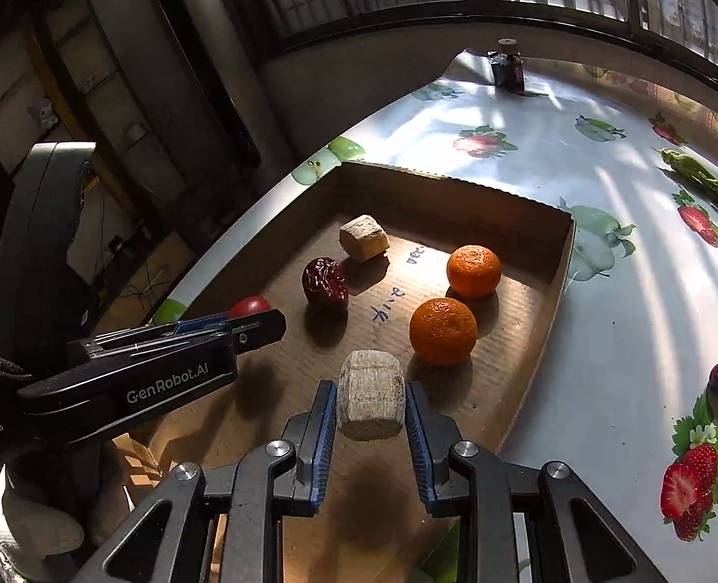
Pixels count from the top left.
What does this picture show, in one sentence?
A gripper holds a pale, woody chunk above a shallow cardboard box with orange fruits, a wrinkled dark red fruit and another pale chunk, while a second gripper reaches in from the left.
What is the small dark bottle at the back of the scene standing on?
The bottle is on the table with the patterned cloth.
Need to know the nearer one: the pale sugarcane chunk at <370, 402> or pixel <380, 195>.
The pale sugarcane chunk at <370, 402>.
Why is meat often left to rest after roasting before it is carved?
Resting helps the meat keep more of its juices when it is cut.
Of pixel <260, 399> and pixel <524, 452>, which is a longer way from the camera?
Pixel <260, 399>.
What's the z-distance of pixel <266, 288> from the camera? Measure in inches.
9.4 inches.
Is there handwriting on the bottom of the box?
Yes, there is.
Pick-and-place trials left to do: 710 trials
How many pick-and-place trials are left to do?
710 trials
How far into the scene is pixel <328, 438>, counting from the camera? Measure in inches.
3.5 inches.
